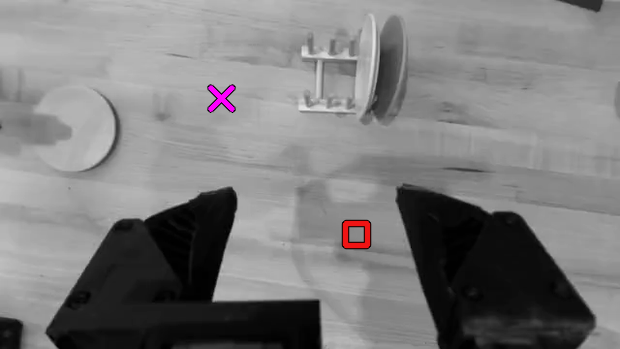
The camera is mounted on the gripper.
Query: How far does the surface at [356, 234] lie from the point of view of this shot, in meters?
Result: 0.459
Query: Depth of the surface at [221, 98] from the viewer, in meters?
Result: 0.471
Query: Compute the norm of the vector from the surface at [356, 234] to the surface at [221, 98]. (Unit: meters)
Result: 0.253
